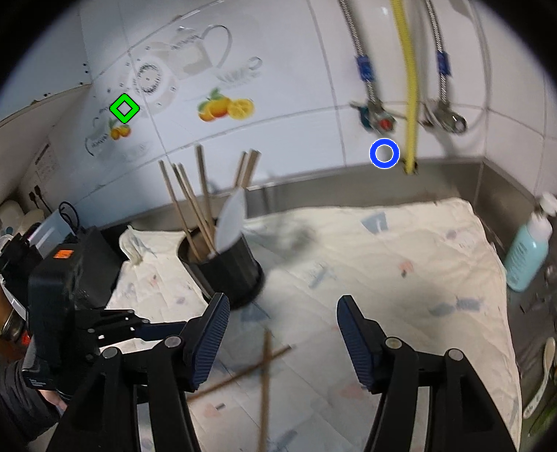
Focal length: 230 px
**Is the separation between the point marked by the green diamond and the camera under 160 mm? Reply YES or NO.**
NO

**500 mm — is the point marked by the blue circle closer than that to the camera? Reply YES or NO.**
YES

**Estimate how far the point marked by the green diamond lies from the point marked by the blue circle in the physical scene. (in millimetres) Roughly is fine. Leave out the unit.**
517

